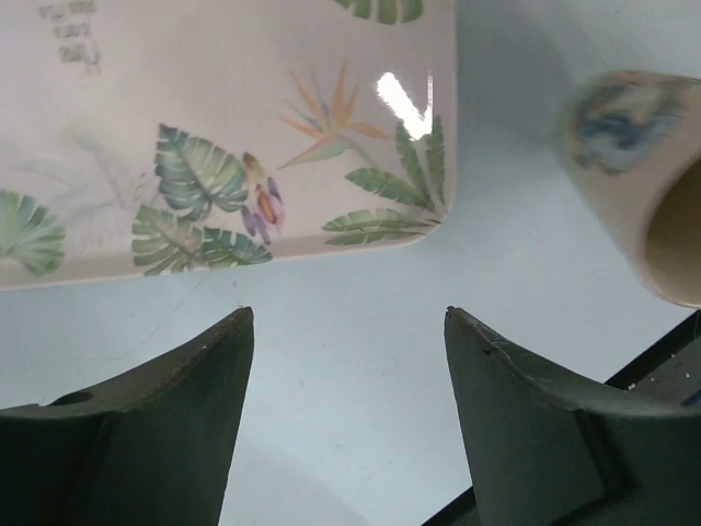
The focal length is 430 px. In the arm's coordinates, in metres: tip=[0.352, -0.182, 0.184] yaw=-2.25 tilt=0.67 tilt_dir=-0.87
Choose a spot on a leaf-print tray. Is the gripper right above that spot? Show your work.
Leaf-print tray: pixel (181, 136)
Spot straight below the gripper: (318, 238)
Error right in the image: about -0.088 m
Error up in the image: about 0.072 m
Image right, in the arm's axes = (cos(yaw), sin(yaw)) = (cos(-2.25), sin(-2.25)) = (-0.628, -0.778)
Image up, in the arm's axes = (-sin(yaw), cos(yaw)) = (0.778, -0.628)
Move = error right * image right + error up * image up = -0.088 * (-0.628, -0.778) + 0.072 * (0.778, -0.628) = (0.111, 0.023) m
Target = tip + move = (0.352, -0.182) + (0.111, 0.023) = (0.463, -0.159) m
Length of the move = sqrt(0.111^2 + 0.023^2) = 0.113 m
Lined up (within 0.02 m)? 0.113 >= 0.02, so no
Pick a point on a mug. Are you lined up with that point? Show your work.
Mug: pixel (629, 130)
Spot straight below the gripper: (318, 238)
Error right in the image: about 0.155 m
Error up in the image: about 0.067 m
Image right, in the arm's axes = (cos(yaw), sin(yaw)) = (cos(-2.25), sin(-2.25)) = (-0.628, -0.778)
Image up, in the arm's axes = (-sin(yaw), cos(yaw)) = (0.778, -0.628)
Move = error right * image right + error up * image up = 0.155 * (-0.628, -0.778) + 0.067 * (0.778, -0.628) = (-0.045, -0.163) m
Target = tip + move = (0.352, -0.182) + (-0.045, -0.163) = (0.307, -0.345) m
Length of the move = sqrt((-0.045)^2 + (-0.163)^2) = 0.169 m
Lined up (within 0.02 m)? 0.169 >= 0.02, so no
